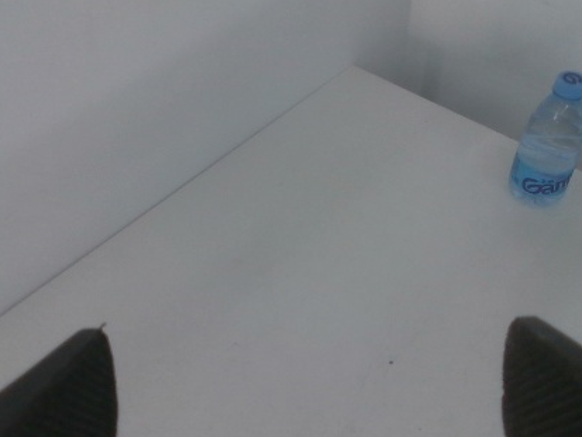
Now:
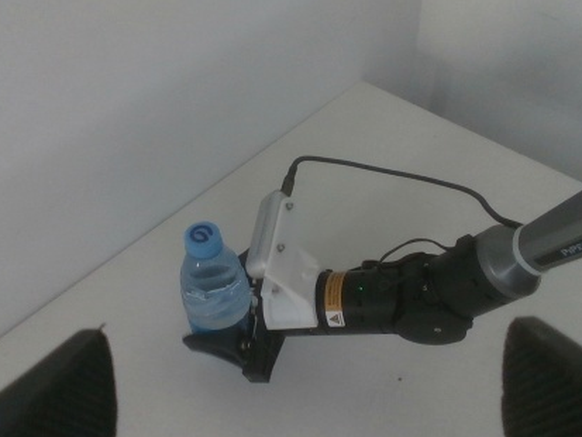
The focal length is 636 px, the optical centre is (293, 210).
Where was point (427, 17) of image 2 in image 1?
[418, 0]
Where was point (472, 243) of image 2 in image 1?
moved
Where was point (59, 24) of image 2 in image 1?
[47, 10]
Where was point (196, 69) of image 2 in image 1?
[186, 55]
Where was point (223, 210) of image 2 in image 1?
[215, 197]
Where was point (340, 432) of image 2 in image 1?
[333, 414]
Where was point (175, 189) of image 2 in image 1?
[166, 176]
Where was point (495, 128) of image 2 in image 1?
[486, 112]
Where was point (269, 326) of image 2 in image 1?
moved
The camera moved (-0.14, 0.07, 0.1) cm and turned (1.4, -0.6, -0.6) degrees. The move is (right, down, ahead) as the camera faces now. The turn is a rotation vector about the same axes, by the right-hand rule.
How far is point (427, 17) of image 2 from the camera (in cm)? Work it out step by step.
In image 1: (418, 0)
Lens distortion: small
Corrected for the turn = (418, 0) rotated by (-1.4, 0.6, 0.6) degrees = (426, 18)
Parallax in x = 426 - 427 = -1 px, too small to triangulate
Depth: about 100.6 cm
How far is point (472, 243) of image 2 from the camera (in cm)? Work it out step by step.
In image 1: it moved, so can't triangulate
Depth: about 47.4 cm
